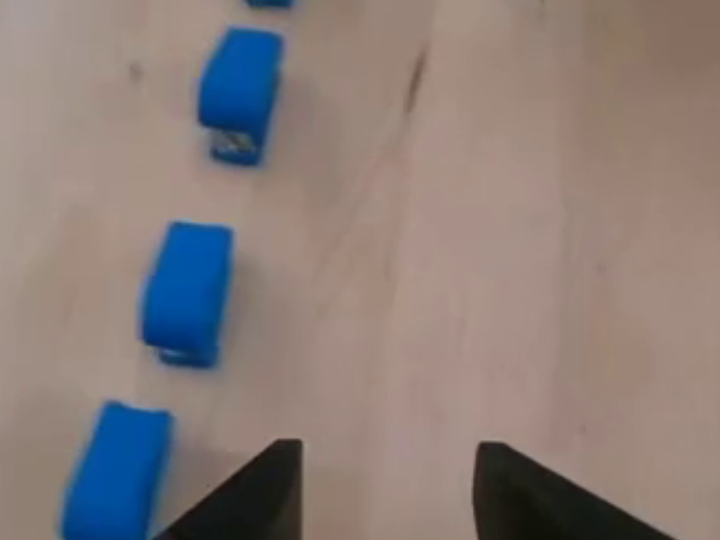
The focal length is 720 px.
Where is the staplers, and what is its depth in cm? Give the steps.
Pixel: (117, 477)
Endpoints: (75, 469), (159, 488)
Size in pixels = sqrt((159 - 75)^2 + (488 - 469)^2) = 86 px
Actual size: about 2.1 cm
Distance = focal length * actual size / size in pixels = 720 * 2.1 / 86 = 17.6 cm
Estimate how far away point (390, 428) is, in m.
0.196
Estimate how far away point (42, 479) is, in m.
0.194
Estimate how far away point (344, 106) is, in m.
0.222
